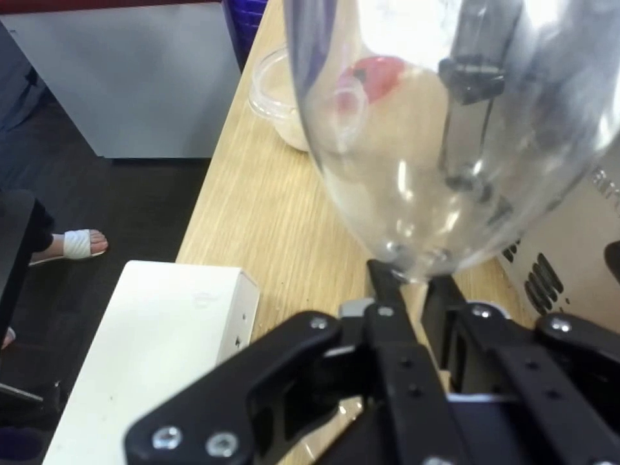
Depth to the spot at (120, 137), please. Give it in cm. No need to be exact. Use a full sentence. In this image, the depth of the spot at (120, 137) is roughly 145 centimetres.
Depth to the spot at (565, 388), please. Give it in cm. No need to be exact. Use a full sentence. In this image, the depth of the spot at (565, 388) is roughly 9 centimetres.
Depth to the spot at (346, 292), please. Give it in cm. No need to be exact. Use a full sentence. In this image, the depth of the spot at (346, 292) is roughly 34 centimetres.
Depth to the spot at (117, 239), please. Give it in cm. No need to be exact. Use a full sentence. In this image, the depth of the spot at (117, 239) is roughly 137 centimetres.
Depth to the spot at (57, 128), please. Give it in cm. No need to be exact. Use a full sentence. In this image, the depth of the spot at (57, 128) is roughly 167 centimetres.
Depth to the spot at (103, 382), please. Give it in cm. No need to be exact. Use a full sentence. In this image, the depth of the spot at (103, 382) is roughly 25 centimetres.
